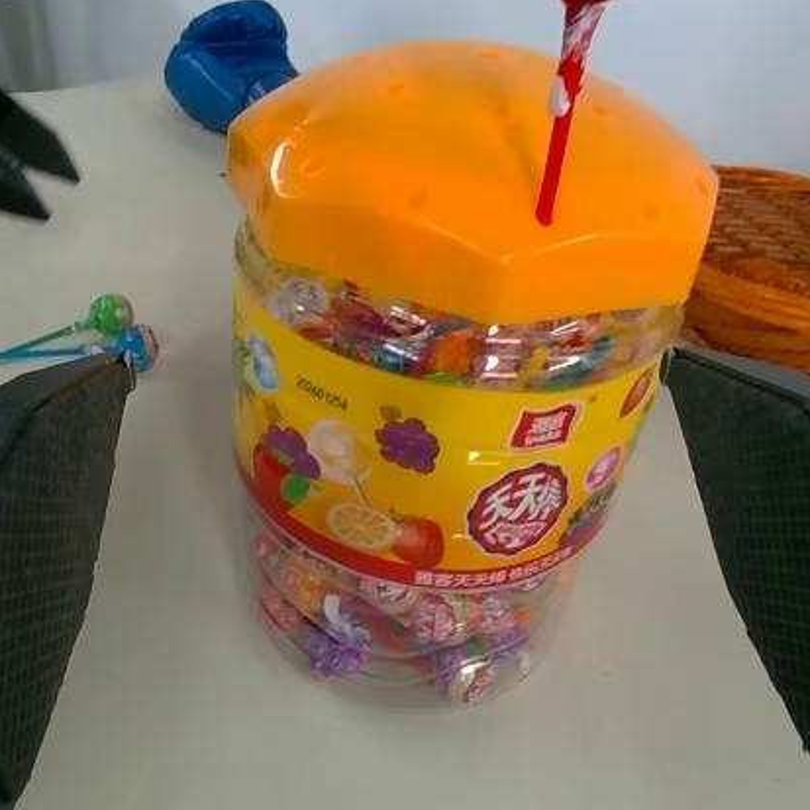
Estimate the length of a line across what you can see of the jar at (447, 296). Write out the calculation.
Physical size ≈ 21.9 cm
Edge pixels: (373, 680), (496, 45)
Size in pixels = sqrt((496 - 373)^2 + (680 - 45)^2) = 647 px
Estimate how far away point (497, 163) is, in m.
0.174
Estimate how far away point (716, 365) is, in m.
0.090
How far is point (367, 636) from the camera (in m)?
0.264
